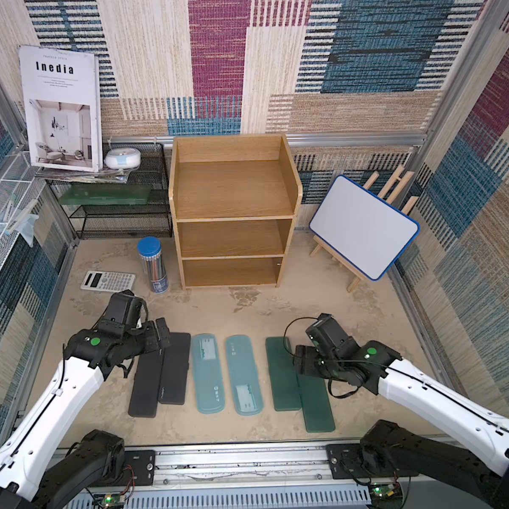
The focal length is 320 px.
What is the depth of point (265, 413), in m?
0.835
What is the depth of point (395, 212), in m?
0.902
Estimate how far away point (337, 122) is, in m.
0.940
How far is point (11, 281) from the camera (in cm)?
90.4
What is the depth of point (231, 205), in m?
0.850
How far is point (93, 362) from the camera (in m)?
0.507
